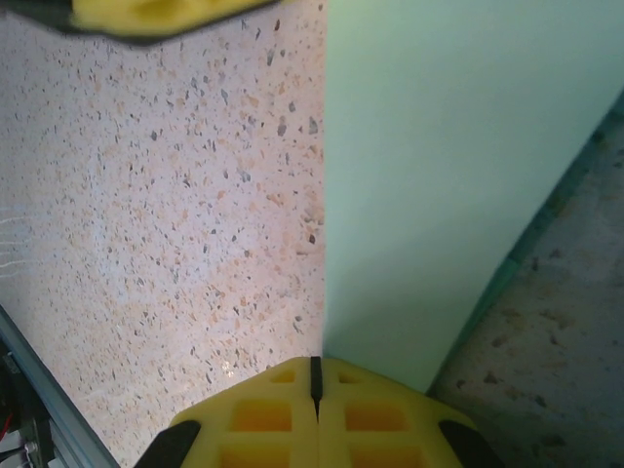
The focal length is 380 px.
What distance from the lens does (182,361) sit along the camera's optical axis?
0.146 meters

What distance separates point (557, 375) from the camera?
0.200ft

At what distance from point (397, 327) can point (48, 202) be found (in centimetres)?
23.7

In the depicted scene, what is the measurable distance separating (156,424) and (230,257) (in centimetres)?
11.1

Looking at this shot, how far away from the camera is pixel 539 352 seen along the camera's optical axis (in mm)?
62

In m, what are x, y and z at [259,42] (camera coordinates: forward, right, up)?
(0.091, -0.013, 0.047)

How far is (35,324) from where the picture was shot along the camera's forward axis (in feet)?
1.001

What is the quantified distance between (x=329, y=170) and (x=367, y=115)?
1.3 cm

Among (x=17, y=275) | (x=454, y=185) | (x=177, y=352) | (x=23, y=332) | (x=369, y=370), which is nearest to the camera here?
(x=454, y=185)

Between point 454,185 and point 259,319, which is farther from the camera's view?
point 259,319

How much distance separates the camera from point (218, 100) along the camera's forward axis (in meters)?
0.105

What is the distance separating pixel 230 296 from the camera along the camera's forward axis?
0.385 ft

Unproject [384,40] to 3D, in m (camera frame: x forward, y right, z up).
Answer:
(0.064, 0.012, 0.033)

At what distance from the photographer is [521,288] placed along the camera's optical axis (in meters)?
0.062

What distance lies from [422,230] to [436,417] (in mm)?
31

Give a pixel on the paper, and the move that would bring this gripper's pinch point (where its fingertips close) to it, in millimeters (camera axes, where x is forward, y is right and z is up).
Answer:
(458,175), offset (-33, 22, 44)

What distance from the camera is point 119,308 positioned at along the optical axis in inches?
7.06

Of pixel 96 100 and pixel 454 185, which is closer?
pixel 454 185
